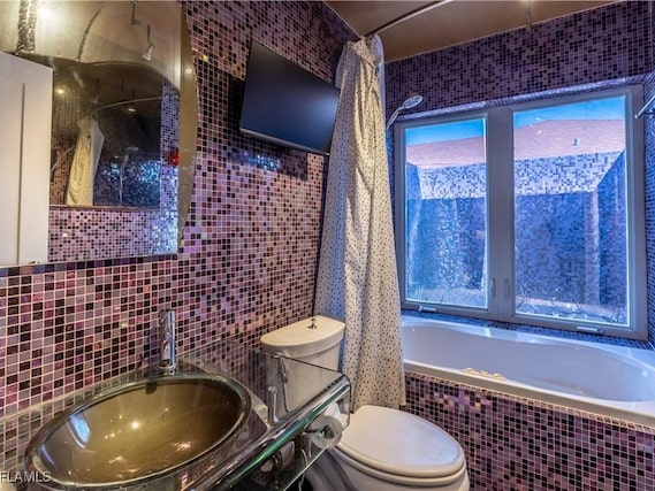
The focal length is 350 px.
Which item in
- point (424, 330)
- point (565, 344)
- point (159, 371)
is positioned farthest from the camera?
point (424, 330)

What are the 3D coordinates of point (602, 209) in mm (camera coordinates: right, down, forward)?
(1752, -227, 2154)

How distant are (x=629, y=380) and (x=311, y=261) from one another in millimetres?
1803

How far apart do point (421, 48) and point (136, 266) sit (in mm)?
2388

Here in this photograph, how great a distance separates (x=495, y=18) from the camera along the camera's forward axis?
2113 millimetres

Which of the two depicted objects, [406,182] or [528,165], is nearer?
[528,165]

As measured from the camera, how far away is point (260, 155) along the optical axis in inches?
62.3

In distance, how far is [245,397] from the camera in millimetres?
946

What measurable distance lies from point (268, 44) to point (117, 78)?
768mm

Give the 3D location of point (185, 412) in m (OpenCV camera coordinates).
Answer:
(-0.40, 0.47, 1.00)

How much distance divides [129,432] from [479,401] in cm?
143

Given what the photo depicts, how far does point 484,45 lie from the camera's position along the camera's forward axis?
91.7 inches

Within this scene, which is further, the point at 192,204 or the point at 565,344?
the point at 565,344

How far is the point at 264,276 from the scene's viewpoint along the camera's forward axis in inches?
63.4

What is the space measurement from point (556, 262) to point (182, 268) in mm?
2283

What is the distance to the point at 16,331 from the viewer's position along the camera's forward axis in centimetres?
92

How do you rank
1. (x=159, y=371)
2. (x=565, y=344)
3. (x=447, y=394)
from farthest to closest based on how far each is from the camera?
(x=565, y=344), (x=447, y=394), (x=159, y=371)

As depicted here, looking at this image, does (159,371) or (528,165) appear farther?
(528,165)

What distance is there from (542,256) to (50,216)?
260cm

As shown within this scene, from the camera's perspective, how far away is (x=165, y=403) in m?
1.02

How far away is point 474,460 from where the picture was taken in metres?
1.61

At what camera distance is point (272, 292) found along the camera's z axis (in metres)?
1.65

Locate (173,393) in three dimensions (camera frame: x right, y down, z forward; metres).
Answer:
(-0.45, 0.43, 1.03)
